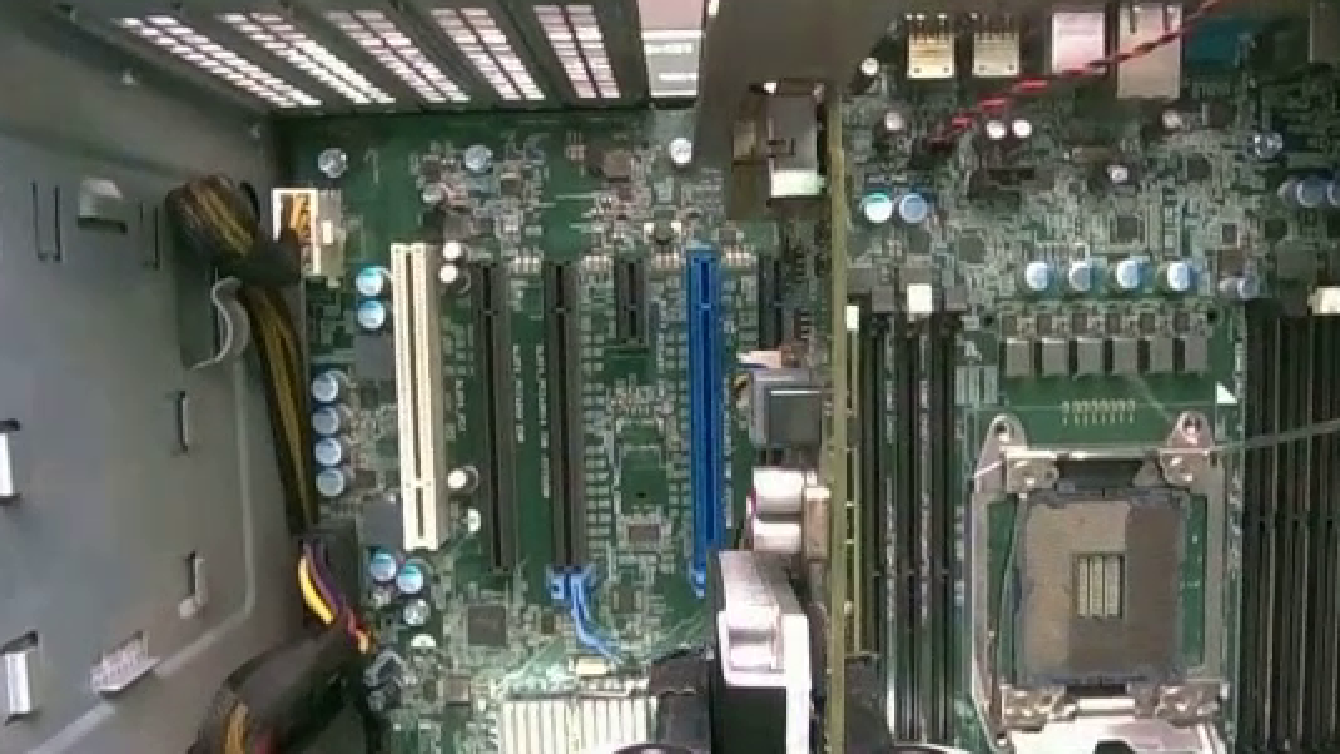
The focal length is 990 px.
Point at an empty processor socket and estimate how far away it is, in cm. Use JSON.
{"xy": [1095, 579], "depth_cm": 29.4}
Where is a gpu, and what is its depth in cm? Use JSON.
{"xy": [775, 607], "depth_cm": 13.7}
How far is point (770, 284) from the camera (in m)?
0.284
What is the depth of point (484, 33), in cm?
20.7
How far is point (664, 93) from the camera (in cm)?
26.8
